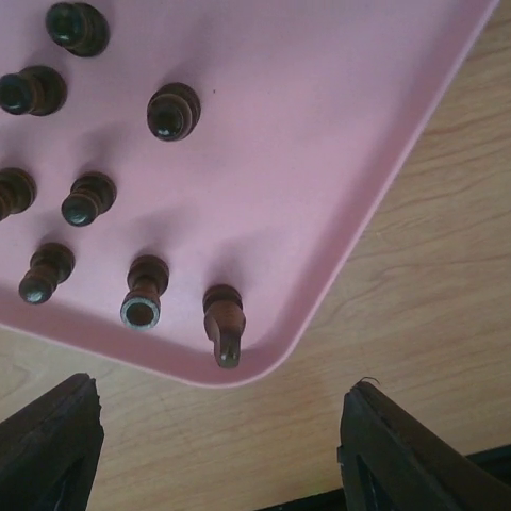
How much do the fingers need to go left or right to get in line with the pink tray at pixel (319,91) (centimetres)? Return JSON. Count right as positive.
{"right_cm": 3.2}

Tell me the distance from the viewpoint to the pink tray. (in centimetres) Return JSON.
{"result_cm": 14.5}

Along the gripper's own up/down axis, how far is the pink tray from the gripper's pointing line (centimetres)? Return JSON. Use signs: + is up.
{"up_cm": 6.0}

